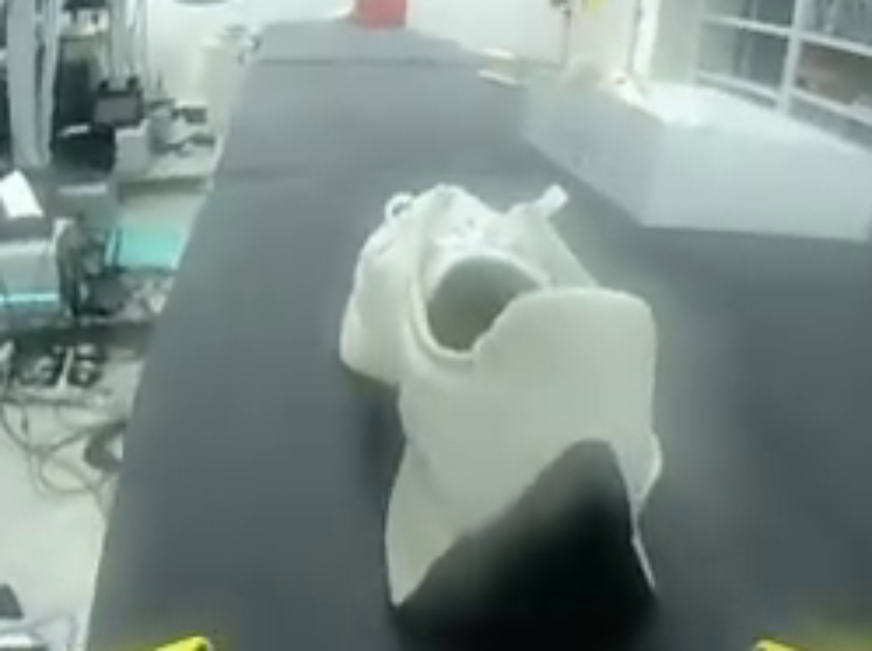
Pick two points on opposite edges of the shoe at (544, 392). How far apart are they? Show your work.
Physical size ≈ 7.9 cm
Endpoints: (396, 400), (651, 387)
Size in the image = √((651 - 396)² + (400 - 387)²) = 255 px
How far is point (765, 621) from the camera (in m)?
0.251
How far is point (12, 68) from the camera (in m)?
1.731
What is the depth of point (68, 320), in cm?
179.6
